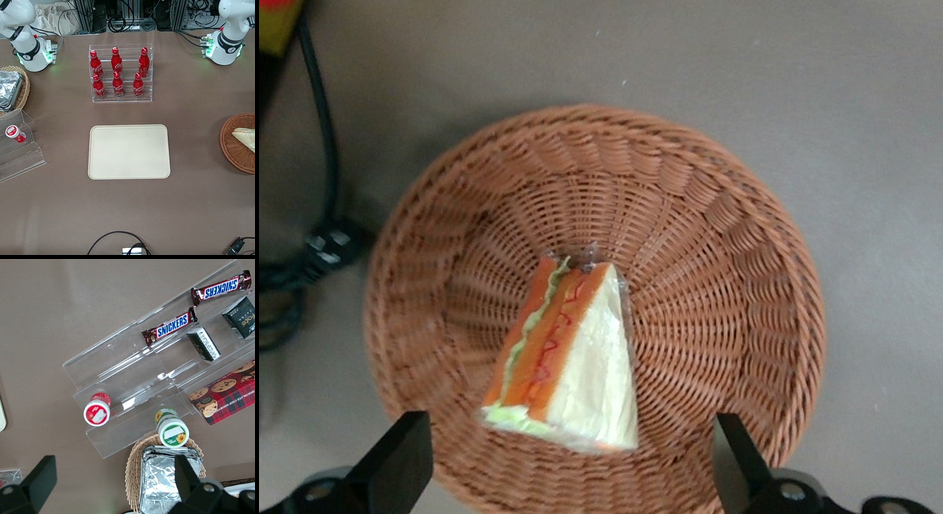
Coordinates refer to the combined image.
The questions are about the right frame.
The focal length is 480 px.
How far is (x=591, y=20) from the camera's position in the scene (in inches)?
12.54

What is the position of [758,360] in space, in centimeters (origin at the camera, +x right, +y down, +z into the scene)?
(10.7, 7.0, 32.0)

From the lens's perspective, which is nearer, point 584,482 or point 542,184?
point 542,184

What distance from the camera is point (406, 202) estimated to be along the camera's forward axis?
0.981 ft

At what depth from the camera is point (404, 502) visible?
129 mm

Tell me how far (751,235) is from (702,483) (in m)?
0.17

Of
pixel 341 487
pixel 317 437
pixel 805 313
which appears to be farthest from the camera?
pixel 317 437

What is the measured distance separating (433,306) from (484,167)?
113 millimetres

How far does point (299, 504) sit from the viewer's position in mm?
100

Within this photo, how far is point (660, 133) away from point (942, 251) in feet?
0.69

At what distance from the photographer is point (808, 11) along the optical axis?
302 mm

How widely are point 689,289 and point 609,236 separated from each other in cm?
6.6

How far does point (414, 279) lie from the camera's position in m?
0.33

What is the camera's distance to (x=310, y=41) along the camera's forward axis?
1.123 feet

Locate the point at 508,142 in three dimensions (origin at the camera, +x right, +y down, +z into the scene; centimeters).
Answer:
(-5.4, -6.7, 28.5)

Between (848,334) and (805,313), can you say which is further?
(848,334)

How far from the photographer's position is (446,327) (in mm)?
359

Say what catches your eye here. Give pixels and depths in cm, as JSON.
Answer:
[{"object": "basket", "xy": [732, 246], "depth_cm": 31.6}, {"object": "sandwich", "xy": [571, 365], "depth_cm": 25.1}]
